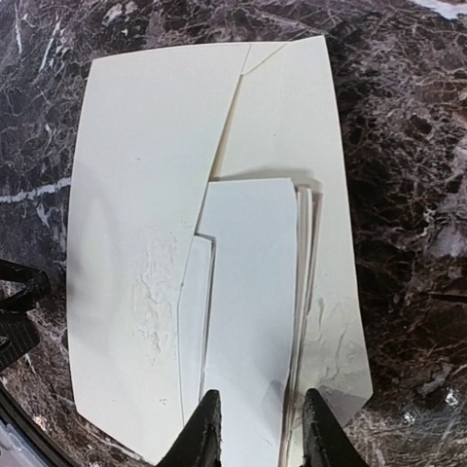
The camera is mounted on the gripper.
How close are the fingertips to the envelope, distance-wise? 112 millimeters.
